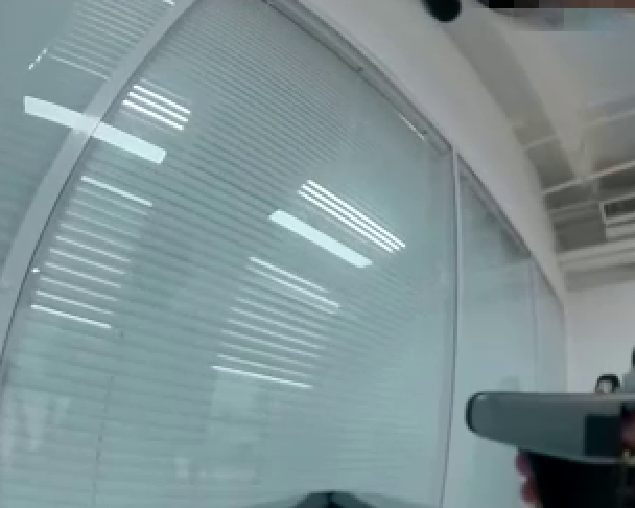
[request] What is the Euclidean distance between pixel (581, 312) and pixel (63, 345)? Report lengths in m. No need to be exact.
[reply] 3.96 m.
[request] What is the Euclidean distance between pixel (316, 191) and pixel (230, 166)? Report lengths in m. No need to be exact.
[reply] 0.27 m.
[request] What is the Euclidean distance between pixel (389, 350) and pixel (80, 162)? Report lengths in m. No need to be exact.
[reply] 0.95 m.
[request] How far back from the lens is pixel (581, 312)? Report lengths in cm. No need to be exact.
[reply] 274 cm.
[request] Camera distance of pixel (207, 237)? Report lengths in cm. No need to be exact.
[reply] 69 cm.
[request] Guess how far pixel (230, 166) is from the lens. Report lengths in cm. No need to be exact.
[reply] 79 cm.
